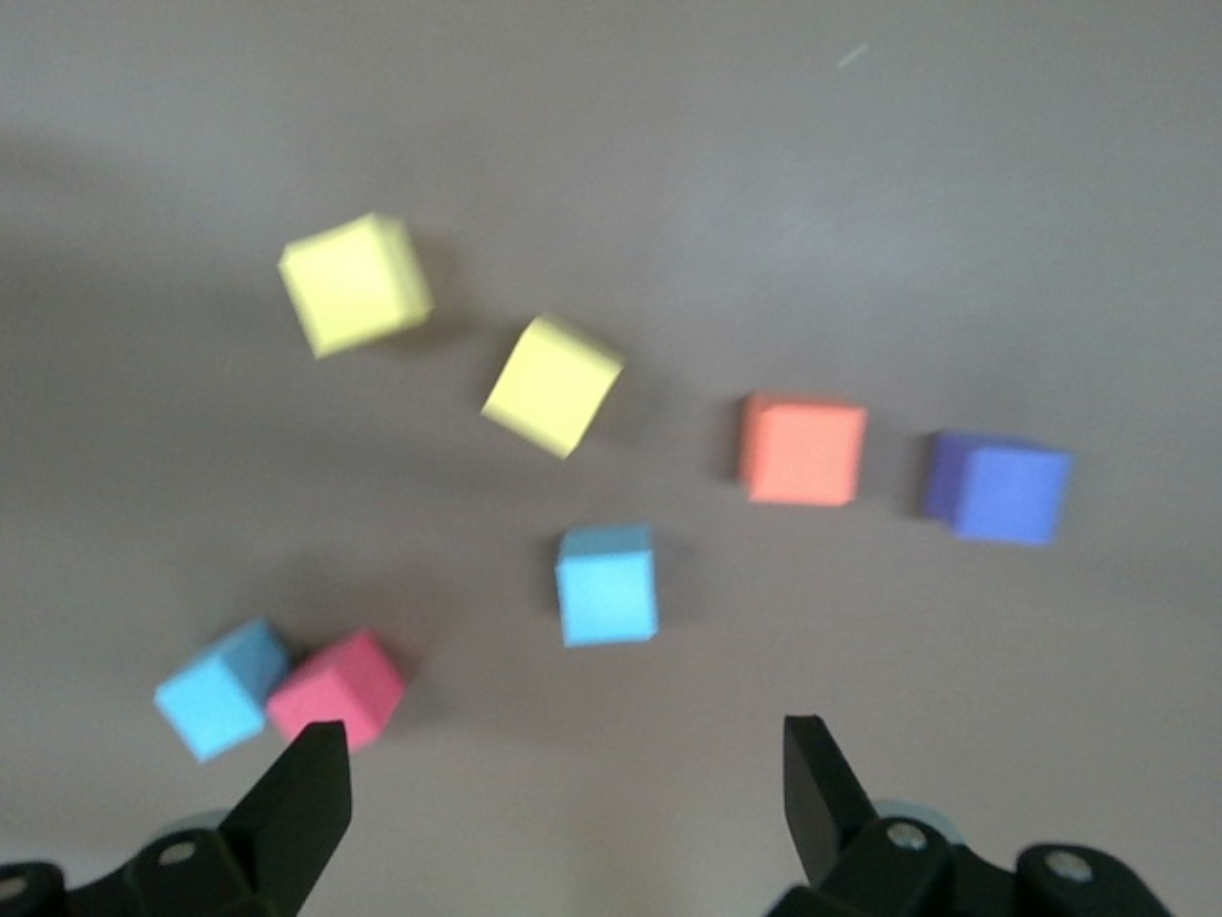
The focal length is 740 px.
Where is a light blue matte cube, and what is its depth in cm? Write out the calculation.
Pixel: (604, 568)
Edges: (601, 528), (610, 642)
Span in the image = sqrt((610 - 601)**2 + (642 - 528)**2) = 114 px
Physical span ~ 8.1 cm
Depth = focal length * physical span / span in the image = 740 * 8.1 / 114 = 52.6 cm
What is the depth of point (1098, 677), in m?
0.555
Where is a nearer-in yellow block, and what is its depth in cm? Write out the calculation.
Pixel: (354, 277)
Edges: (295, 306), (416, 260)
Span in the image = sqrt((416 - 295)**2 + (306 - 260)**2) = 129 px
Physical span ~ 8.5 cm
Depth = focal length * physical span / span in the image = 740 * 8.5 / 129 = 48.8 cm
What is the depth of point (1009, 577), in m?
0.540
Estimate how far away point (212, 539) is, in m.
0.555
